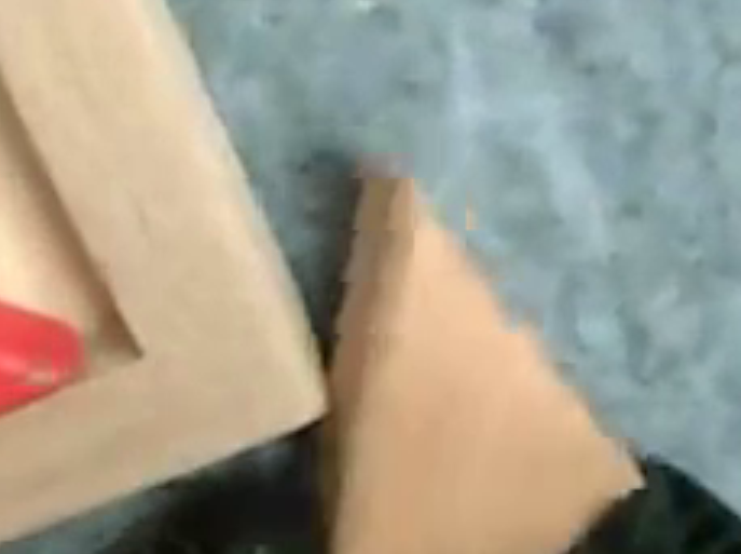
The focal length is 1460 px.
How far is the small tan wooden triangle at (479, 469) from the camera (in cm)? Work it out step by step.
Physical size ≈ 2.5 cm
Opposite edges: (324, 457), (637, 482)
Size in the image = √((637 - 324)² + (482 - 457)²) = 314 px
Depth = focal length · physical size / size in the image = 1460 · 2.5 / 314 = 11.6 cm
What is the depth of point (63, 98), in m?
0.097
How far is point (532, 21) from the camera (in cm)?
10.4
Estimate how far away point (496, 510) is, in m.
0.108
